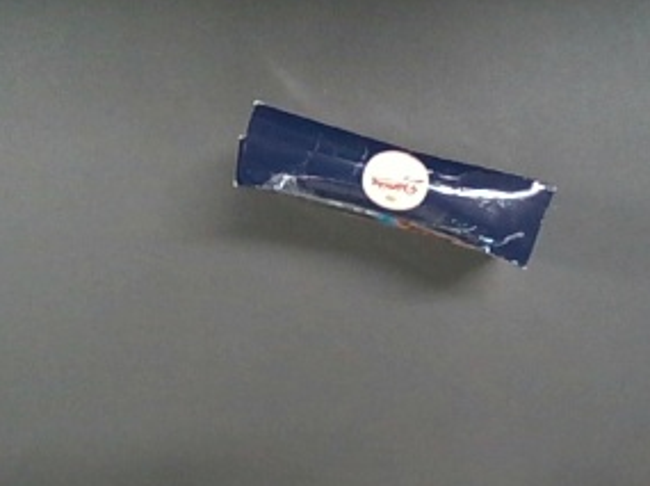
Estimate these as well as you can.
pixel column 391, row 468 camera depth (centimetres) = 56.7
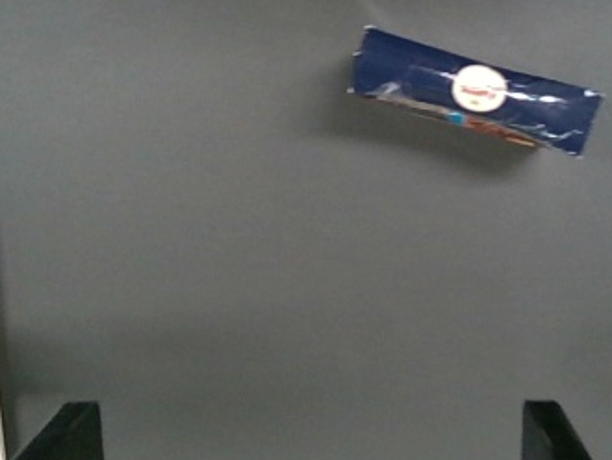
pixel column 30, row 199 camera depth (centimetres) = 60.3
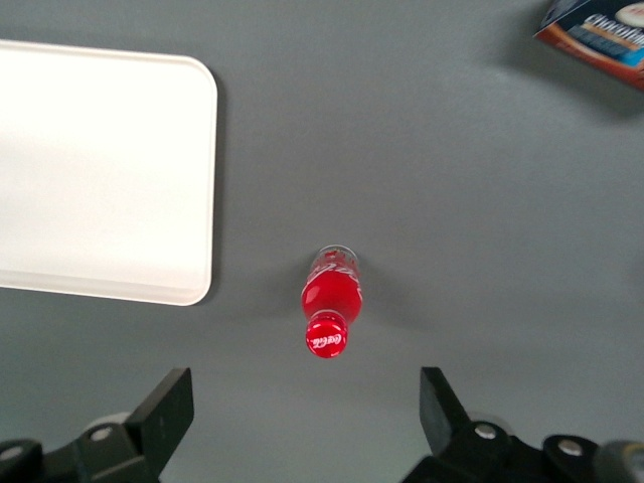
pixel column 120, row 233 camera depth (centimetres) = 43.9
